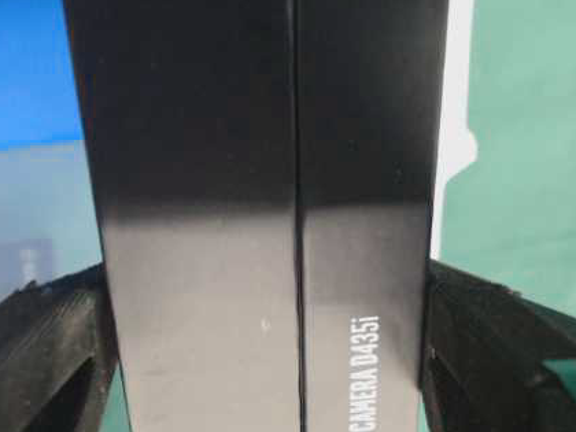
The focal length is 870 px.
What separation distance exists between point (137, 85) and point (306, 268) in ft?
0.132

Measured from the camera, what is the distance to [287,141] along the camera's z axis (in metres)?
0.128

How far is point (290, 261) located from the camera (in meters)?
0.139

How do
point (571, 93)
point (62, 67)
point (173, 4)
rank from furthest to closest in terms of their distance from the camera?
point (571, 93) > point (62, 67) > point (173, 4)

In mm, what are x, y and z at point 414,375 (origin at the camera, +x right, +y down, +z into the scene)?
(22, 28, 151)

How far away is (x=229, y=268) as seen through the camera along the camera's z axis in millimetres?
138

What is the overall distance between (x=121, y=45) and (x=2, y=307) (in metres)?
0.046

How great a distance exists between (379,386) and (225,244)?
39mm

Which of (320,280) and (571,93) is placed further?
(571,93)

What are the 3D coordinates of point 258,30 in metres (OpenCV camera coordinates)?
(-0.004, -0.025, 0.119)

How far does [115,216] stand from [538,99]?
0.391 meters

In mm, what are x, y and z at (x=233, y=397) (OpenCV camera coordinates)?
(-9, 31, 150)

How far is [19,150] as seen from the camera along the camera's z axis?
1.320ft

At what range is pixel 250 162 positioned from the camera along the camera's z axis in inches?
5.09

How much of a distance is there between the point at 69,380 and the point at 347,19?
0.237 ft

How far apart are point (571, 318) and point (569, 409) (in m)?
0.032

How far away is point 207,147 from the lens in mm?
127

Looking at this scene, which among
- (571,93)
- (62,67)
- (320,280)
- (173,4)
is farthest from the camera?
(571,93)

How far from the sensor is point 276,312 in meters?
0.143

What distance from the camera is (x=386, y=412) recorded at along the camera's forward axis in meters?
0.155

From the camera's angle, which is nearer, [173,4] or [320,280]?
[173,4]

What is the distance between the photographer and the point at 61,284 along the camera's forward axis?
0.147 m
